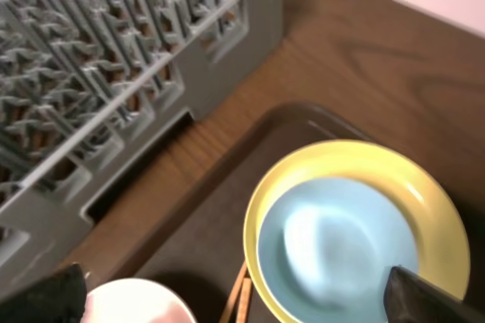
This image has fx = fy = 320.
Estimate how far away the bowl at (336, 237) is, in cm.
27.4
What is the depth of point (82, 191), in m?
0.281
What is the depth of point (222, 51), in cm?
31.9
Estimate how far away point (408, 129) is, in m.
0.332
